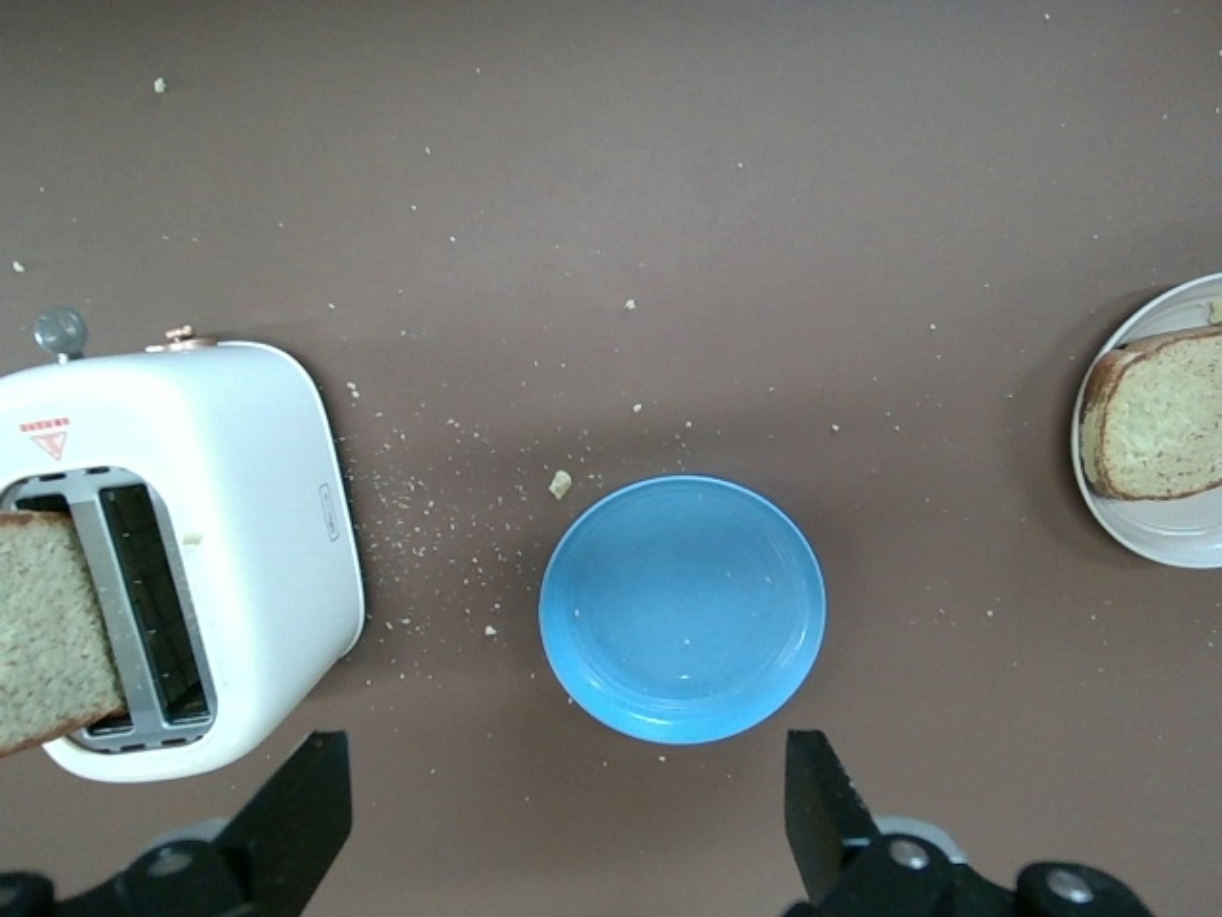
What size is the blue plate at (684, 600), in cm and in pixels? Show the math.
Actual span ~ 19.7 cm
Edge pixels: (541, 609), (823, 609)
Apparent span = 823 - 541 = 282 px
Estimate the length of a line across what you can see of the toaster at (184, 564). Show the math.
Actual span ~ 21.9 cm
Edge pixels: (146, 349), (221, 765)
Apparent span = sqrt((221 - 146)**2 + (765 - 349)**2) = 423 px
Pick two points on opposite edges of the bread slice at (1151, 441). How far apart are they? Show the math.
Actual span ~ 10.7 cm
Edge pixels: (1151, 337), (1151, 499)
Apparent span = 499 - 337 = 162 px
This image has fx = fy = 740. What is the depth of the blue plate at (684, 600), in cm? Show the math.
Depth = focal length * actual span / apparent span = 740 * 19.7 / 282 = 51.7 cm
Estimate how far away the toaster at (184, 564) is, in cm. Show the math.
Depth = focal length * actual span / apparent span = 740 * 21.9 / 423 = 38.3 cm
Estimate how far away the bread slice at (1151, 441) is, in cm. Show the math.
Depth = focal length * actual span / apparent span = 740 * 10.7 / 162 = 48.9 cm
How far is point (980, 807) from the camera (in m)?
0.569
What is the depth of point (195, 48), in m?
0.464
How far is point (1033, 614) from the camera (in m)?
0.536
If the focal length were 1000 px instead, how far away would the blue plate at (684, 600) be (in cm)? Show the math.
Depth = focal length * actual span / apparent span = 1000 * 19.7 / 282 = 69.9 cm
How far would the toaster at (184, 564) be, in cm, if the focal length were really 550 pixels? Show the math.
Depth = focal length * actual span / apparent span = 550 * 21.9 / 423 = 28.5 cm
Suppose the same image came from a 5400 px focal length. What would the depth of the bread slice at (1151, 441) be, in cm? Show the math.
Depth = focal length * actual span / apparent span = 5400 * 10.7 / 162 = 356.7 cm
